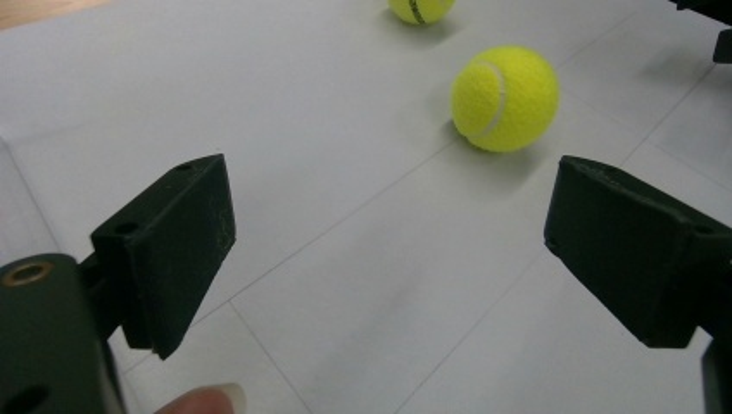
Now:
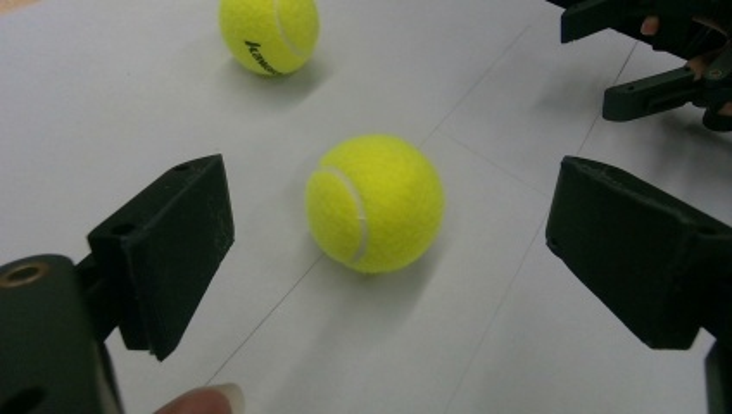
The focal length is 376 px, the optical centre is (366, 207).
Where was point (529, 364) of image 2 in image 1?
hidden
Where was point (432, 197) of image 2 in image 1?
[553, 88]
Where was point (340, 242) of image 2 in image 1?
[481, 111]
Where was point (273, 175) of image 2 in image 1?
[416, 87]
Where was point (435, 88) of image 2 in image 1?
[546, 50]
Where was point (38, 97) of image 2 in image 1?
[253, 20]
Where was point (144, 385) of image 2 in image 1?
[329, 191]
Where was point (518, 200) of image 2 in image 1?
[613, 135]
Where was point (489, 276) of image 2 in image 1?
hidden
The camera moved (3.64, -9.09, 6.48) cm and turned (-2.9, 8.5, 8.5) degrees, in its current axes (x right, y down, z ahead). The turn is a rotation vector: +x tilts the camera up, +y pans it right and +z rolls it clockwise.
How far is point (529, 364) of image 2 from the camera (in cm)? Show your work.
Same point in image 1: hidden, so can't triangulate
Depth ≈ 18.6 cm
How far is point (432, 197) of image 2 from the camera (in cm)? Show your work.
Same point in image 1: (553, 88)
Lens distortion: small
Without the rotation = (553, 88) rotated by (2.9, -8.5, -8.5) degrees = (471, 53)
Shift in y = 53 - 197 = -144 px
Pixels from centre = 53 - 207 = -154 px
Depth = (focal length · move down - pixels from centre · move ahead) / shift = (376 · (-9.09) - (-154) · 6.48) / (-144) = (-3417.84 - (-997.92)) / (-144) = -2419.92 / (-144) = 16.8 cm
